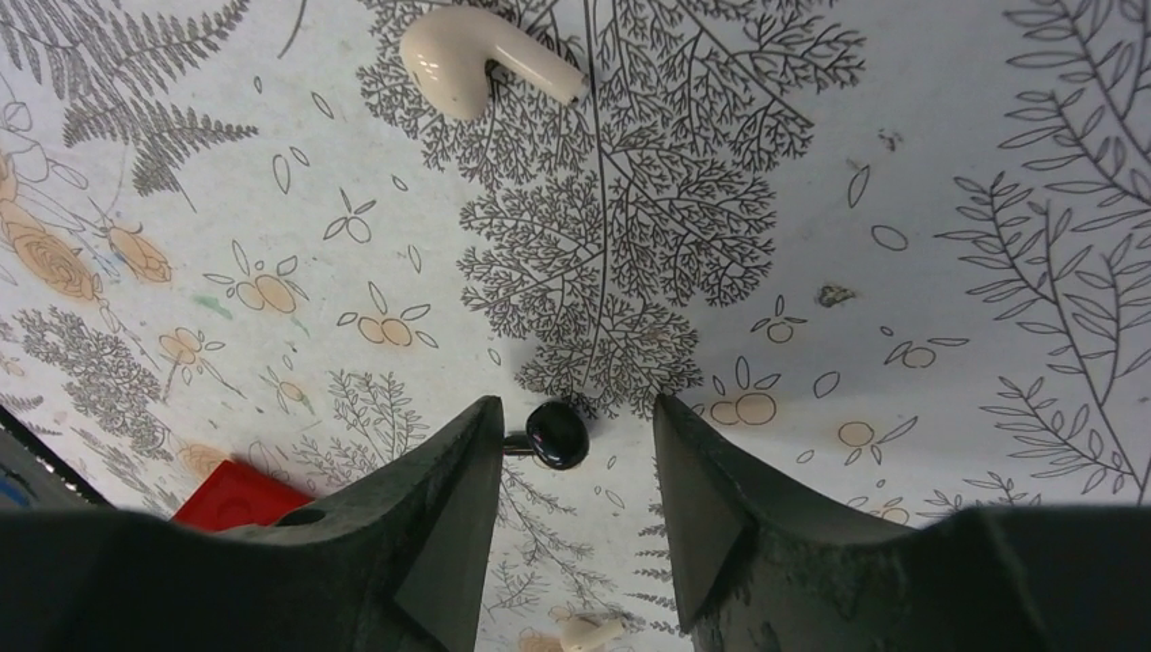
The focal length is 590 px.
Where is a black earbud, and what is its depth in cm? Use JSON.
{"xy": [553, 440], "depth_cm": 15.7}
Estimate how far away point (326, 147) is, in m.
0.128
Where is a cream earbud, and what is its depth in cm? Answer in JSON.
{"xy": [458, 37], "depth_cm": 9.7}
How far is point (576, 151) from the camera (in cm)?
11.3
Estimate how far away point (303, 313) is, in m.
0.165
